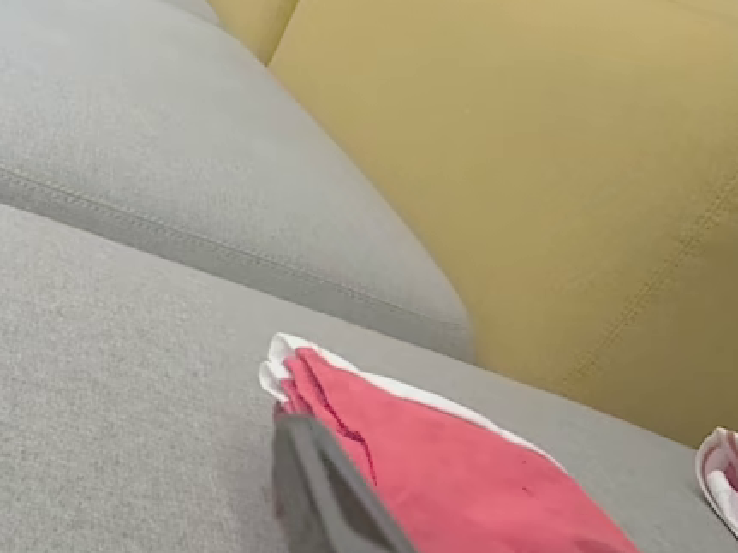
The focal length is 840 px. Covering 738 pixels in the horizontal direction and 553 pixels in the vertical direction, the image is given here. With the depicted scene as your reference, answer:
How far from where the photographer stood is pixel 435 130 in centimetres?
112.3

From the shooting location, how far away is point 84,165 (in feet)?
2.130

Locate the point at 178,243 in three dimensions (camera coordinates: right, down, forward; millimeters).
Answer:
(-150, -28, 676)

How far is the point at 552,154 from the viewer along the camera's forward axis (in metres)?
0.929

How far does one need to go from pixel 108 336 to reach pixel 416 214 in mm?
747

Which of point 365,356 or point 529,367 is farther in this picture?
point 529,367

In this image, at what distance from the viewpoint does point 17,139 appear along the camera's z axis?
0.630 metres

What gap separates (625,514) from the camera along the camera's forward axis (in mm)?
472

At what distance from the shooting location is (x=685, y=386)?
84.4 centimetres

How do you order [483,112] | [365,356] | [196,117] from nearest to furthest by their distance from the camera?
[365,356] → [196,117] → [483,112]

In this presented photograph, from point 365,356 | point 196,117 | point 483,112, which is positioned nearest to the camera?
point 365,356

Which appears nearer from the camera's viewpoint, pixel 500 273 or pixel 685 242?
pixel 685 242

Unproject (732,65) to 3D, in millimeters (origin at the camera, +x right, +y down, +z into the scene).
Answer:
(284, -169, 819)

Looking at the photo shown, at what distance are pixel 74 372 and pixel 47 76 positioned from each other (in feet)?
1.738

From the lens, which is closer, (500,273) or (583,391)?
(583,391)

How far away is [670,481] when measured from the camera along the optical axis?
558 millimetres

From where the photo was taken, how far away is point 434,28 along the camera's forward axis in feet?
4.013

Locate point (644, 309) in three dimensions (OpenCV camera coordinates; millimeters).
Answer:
(224, 31, 812)

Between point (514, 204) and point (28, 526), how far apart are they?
2.502 feet

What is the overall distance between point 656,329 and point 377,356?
37.7cm

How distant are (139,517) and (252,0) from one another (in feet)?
5.757

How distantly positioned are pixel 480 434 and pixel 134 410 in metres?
0.129

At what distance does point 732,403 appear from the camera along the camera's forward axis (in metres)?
0.867
